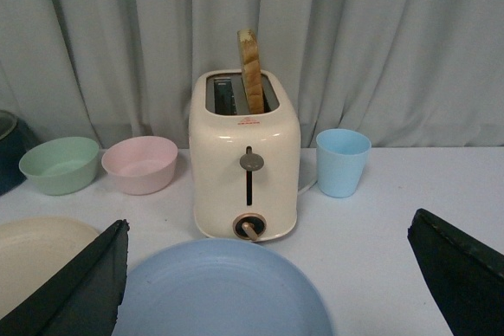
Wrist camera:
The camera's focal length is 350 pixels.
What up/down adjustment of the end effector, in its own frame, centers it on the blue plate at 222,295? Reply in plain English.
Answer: Move 0.252 m down.
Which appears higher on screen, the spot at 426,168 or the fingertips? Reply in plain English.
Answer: The spot at 426,168 is higher in the frame.
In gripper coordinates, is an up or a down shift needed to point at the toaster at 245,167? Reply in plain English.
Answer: Move down.
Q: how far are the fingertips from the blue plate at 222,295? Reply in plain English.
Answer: That's about 0.298 m.
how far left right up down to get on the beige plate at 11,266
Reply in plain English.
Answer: 0.263 m left and 0.256 m down, roughly.
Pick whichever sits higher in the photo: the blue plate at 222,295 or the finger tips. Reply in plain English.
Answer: In the photo, the finger tips appear higher than the blue plate at 222,295.
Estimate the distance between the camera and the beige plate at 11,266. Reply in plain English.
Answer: About 0.402 m.
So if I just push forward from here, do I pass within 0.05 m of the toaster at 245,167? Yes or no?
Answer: no
